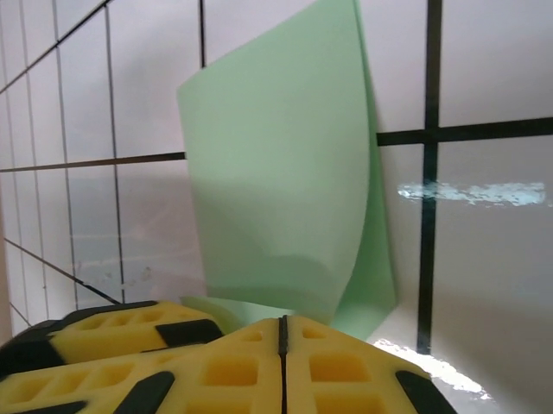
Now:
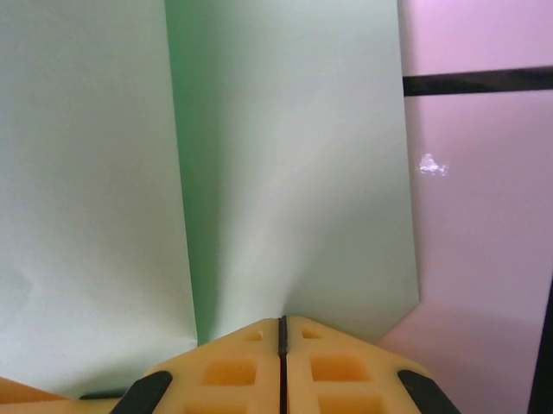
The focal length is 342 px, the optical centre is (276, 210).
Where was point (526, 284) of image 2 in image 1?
out of view
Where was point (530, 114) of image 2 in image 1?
out of view
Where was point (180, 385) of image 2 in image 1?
on the gripper
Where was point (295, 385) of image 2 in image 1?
on the gripper
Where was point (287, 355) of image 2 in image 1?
on the gripper
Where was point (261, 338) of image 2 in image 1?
on the gripper
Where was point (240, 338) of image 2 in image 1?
on the gripper
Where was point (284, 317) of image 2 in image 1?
on the gripper
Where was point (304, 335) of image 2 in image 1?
on the gripper
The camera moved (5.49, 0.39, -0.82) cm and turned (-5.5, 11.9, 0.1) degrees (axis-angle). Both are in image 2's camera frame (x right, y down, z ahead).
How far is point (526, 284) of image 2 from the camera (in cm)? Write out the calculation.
Same point in image 1: out of view, so can't triangulate
Depth ≈ 6.5 cm
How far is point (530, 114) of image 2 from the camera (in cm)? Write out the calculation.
Same point in image 1: out of view, so can't triangulate
Depth ≈ 6.0 cm
